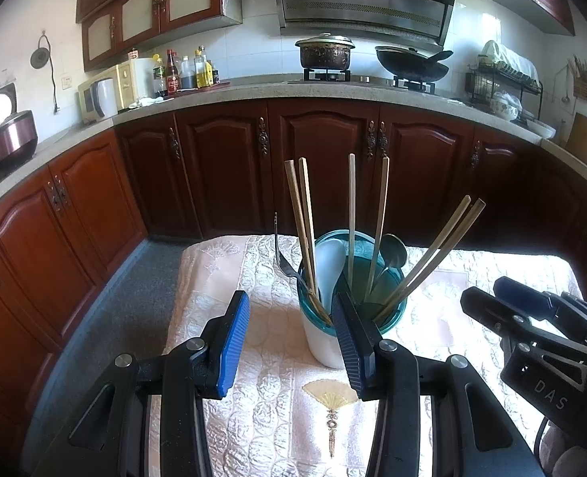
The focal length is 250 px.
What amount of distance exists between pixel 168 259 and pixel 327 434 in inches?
48.85

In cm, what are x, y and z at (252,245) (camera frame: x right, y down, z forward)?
(-6.8, 1.1, 40.8)

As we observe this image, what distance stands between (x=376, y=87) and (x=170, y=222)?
115.4cm

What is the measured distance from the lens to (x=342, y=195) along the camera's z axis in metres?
0.973

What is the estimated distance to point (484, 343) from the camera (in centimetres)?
28.0

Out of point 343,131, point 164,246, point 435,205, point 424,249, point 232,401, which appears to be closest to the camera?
point 232,401

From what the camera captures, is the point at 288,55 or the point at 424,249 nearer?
the point at 424,249

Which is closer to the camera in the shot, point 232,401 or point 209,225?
point 232,401

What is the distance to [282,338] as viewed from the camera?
0.320 meters

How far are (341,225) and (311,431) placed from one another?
0.906m

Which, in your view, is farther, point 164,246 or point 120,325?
point 164,246

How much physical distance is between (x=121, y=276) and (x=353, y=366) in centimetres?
138.8

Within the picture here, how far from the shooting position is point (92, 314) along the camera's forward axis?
86.6cm

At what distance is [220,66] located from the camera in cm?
115.9

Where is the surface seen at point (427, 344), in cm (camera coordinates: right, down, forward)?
(19.7, 15.5, 30.1)

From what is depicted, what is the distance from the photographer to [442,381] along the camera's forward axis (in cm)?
6.4

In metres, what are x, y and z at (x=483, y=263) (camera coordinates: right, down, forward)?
(0.351, 0.044, 0.354)

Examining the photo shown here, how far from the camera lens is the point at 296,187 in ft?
0.746

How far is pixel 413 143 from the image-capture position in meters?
0.788

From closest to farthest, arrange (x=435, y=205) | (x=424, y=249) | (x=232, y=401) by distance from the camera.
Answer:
1. (x=232, y=401)
2. (x=424, y=249)
3. (x=435, y=205)

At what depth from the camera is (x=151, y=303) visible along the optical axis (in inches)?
38.77

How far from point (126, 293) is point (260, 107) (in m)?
1.066

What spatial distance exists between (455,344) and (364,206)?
752 mm
